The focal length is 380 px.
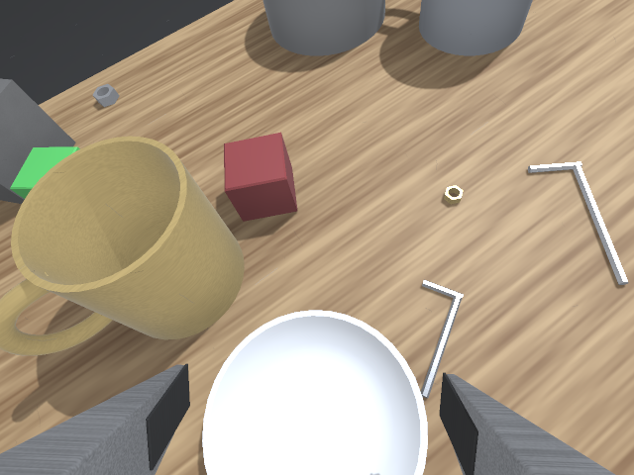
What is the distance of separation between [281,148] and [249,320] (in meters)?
0.10

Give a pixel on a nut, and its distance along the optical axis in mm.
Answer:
(456, 191), 231 mm

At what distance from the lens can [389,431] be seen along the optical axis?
0.566ft

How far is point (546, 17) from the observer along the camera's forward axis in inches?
11.65

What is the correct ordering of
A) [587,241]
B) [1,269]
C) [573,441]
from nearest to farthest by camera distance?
[573,441] → [587,241] → [1,269]

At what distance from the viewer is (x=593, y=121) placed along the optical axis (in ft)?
0.80

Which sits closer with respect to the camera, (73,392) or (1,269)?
(73,392)

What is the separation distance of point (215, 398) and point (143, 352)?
0.06 metres

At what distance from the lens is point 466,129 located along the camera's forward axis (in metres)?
0.26

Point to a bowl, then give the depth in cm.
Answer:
(315, 403), 18.5 cm

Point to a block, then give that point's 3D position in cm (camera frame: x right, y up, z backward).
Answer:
(260, 177), at (-3.2, 3.4, -21.4)

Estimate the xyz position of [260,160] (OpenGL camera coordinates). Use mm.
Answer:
(-33, 45, -220)

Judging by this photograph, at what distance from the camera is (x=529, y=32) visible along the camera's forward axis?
29.1 centimetres

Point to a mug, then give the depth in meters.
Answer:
(111, 232), 0.218 meters

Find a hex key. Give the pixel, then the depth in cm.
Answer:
[443,335], 19.2 cm

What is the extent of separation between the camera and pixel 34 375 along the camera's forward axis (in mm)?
216

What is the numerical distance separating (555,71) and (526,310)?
0.18 meters

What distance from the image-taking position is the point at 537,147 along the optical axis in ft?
0.79

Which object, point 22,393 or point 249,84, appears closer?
point 22,393

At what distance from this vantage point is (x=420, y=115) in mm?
267

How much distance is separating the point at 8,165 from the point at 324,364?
24.9 cm

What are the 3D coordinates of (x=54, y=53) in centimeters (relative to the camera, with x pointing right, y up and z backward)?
(-137.2, 96.2, -198.1)
